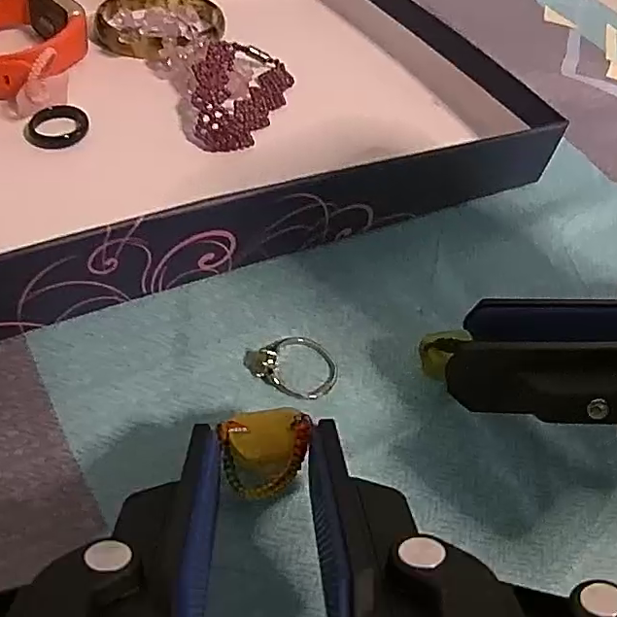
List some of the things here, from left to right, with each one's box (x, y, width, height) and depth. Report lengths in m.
dark red beaded bracelet: [189, 41, 104, 111]; 0.209 m
silver ring: [245, 336, 92, 64]; 0.154 m

